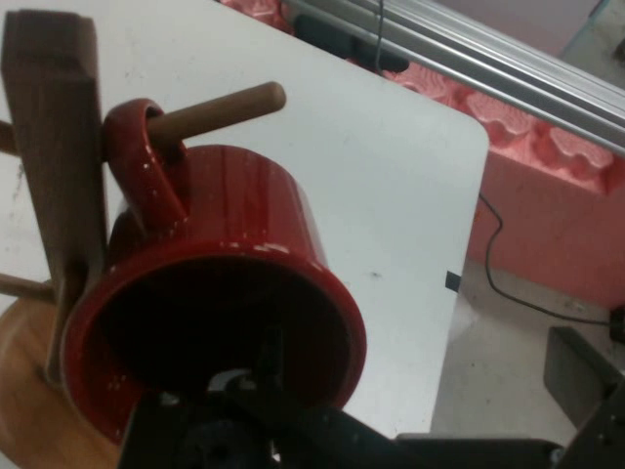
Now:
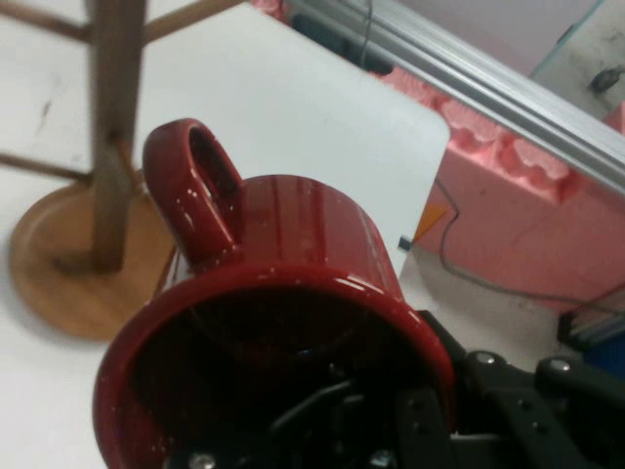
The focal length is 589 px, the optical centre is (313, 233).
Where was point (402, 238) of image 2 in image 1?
[450, 273]
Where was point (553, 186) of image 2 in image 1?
[596, 175]
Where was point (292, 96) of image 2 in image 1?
[304, 115]
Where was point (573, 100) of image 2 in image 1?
[597, 73]
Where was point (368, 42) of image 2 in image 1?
[381, 40]
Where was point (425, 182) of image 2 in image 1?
[468, 199]
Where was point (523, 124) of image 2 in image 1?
[564, 113]
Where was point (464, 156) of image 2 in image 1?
[496, 153]
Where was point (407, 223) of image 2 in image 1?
[454, 252]
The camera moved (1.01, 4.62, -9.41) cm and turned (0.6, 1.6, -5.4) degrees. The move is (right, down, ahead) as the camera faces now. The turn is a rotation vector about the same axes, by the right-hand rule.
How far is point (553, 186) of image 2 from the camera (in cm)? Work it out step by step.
In image 1: (596, 175)
Lens distortion: small
With the camera's turn undone = (596, 175) rotated by (-0.6, -1.6, 5.4) degrees = (580, 208)
Disparity in x = 580 - 553 = 27 px
Pixels from centre = 580 - 313 = 267 px
Depth = (focal length * move right - pixels from centre * move ahead) / disparity = (589 * 1.01 - 267 * (-9.41)) / 27 = (594.89 - (-2512.47)) / 27 = 3107.36 / 27 = 115.1 cm
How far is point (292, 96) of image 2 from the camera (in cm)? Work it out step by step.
In image 1: (304, 115)
Lens distortion: small
With the camera's turn undone = (304, 115) rotated by (-0.6, -1.6, 5.4) degrees = (298, 120)
Disparity in y = 120 - 96 = 24 px
Pixels from centre = 120 - 233 = -113 px
Depth = (focal length * move down - pixels from centre * move ahead) / disparity = (589 * 4.62 - (-113) * (-9.41)) / 24 = (2721.18 - 1063.33) / 24 = 1657.85 / 24 = 69.1 cm
